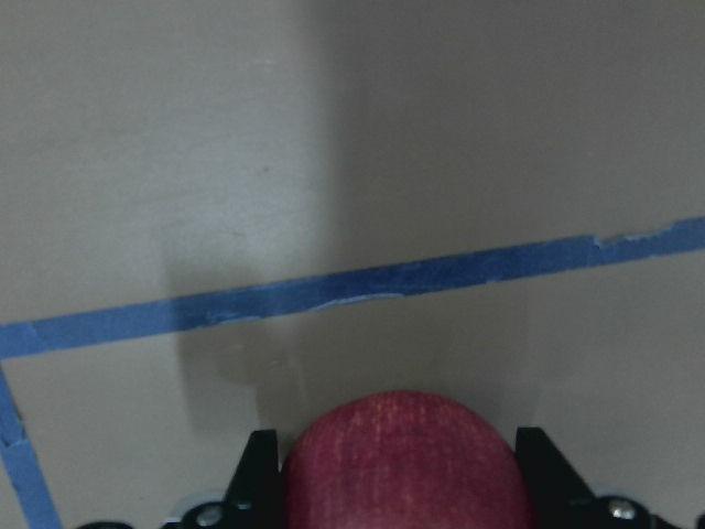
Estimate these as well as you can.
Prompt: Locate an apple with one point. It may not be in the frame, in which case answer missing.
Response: 399,456

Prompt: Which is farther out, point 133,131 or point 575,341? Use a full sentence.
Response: Between point 133,131 and point 575,341, the greater distance from the camera belongs to point 575,341.

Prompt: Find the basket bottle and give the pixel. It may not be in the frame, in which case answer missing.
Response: missing

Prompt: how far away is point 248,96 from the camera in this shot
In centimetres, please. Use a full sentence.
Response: Measured from the camera, point 248,96 is 12.8 centimetres away.

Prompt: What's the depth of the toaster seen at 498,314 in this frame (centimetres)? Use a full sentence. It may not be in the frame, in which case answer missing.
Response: missing

